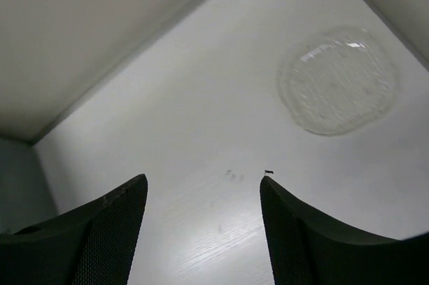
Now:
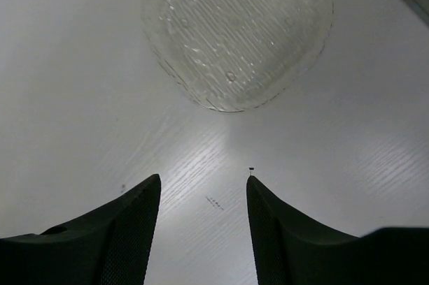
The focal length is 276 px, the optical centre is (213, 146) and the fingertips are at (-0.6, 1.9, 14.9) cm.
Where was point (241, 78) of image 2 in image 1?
[329, 118]
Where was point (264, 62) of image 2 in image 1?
[346, 111]
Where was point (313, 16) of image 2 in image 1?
[384, 90]
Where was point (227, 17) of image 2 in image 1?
[328, 81]
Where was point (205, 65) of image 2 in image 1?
[307, 105]
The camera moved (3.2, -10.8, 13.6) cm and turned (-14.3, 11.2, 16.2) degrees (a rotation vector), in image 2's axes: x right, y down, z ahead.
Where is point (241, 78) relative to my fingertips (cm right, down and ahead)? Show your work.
Same point in image 1: (329, 118)
Lens distortion: small
Corrected for the turn = (329, 118) rotated by (14.3, -11.2, -16.2) degrees = (254, 25)
Disparity in y = 25 - 78 = -53 px
Pixels from centre = 25 - 146 = -121 px
Depth = (focal length * move down - pixels from centre * move ahead) / disparity = (276 * (-10.8) - (-121) * 13.6) / (-53) = (-2980.8 - (-1645.6)) / (-53) = -1335.2 / (-53) = 25.2 cm
Right of the camera = (x - centre x) * depth / focal length = (241 - 213) * 25.2 / 276 = 2.6 cm
Down from the camera = (y - centre y) * depth / focal length = (78 - 146) * 25.2 / 276 = -6.2 cm
Offset = (right, down, depth) - fingertips = (2.6, -6.2, 25.2) - (-0.6, 1.9, 14.9) = (3.2, -8.1, 10.3) cm
Between the fingers? no
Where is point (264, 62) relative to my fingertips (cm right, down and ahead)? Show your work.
Same point in image 1: (346, 111)
Lens distortion: small
Corrected for the turn = (346, 111) rotated by (14.3, -11.2, -16.2) degrees = (268, 13)
Disparity in y = 13 - 62 = -49 px
Pixels from centre = 13 - 146 = -133 px
Depth = (focal length * move down - pixels from centre * move ahead) / disparity = (276 * (-10.8) - (-133) * 13.6) / (-49) = (-2980.8 - (-1808.8)) / (-49) = -1172 / (-49) = 23.9 cm
Right of the camera = (x - centre x) * depth / focal length = (264 - 213) * 23.9 / 276 = 4.4 cm
Down from the camera = (y - centre y) * depth / focal length = (62 - 146) * 23.9 / 276 = -7.3 cm
Offset = (right, down, depth) - fingertips = (4.4, -7.3, 23.9) - (-0.6, 1.9, 14.9) = (5.0, -9.2, 9.0) cm
Between the fingers? no
